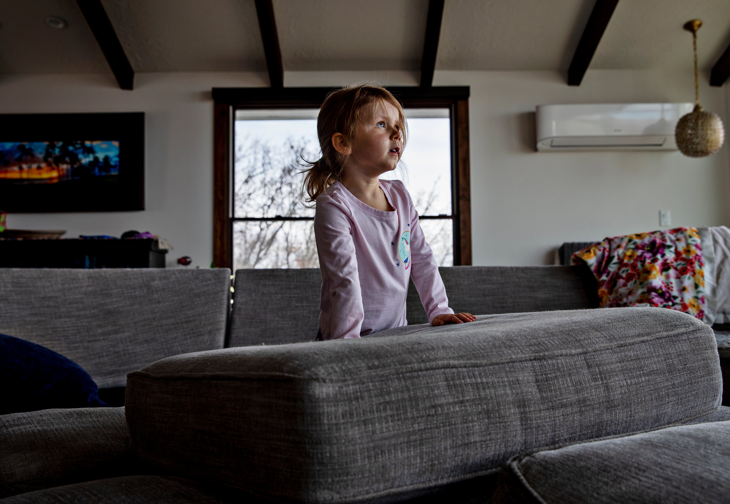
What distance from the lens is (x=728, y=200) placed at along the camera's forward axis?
4629 mm

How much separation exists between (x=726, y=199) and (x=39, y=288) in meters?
5.05

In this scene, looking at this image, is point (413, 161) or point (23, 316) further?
point (413, 161)

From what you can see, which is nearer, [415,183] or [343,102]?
[343,102]

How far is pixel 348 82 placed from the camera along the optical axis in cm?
469

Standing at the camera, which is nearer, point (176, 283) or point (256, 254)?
point (176, 283)

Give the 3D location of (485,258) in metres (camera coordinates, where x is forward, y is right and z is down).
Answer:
(4.59, 1.00, 0.05)

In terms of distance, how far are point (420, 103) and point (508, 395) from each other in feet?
14.6

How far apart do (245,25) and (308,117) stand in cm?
88

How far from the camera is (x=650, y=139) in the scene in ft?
14.8

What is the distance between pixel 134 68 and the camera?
4.69m

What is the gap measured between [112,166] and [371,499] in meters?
4.71

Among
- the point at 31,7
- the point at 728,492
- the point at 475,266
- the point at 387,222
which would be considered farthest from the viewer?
the point at 31,7

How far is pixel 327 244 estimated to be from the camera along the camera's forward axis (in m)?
1.30

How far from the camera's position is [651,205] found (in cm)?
463

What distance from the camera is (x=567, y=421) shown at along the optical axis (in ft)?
1.73

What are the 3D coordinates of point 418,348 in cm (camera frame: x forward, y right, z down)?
(51, 5, 9)

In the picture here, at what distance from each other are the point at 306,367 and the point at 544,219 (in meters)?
4.44

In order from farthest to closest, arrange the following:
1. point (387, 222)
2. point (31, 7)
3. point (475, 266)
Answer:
point (31, 7)
point (475, 266)
point (387, 222)

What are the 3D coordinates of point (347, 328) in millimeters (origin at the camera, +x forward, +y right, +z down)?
(1219, -39, 169)

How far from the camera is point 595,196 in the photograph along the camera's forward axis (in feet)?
15.2

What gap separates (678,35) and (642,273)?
10.6 feet

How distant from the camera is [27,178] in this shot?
4.59 metres
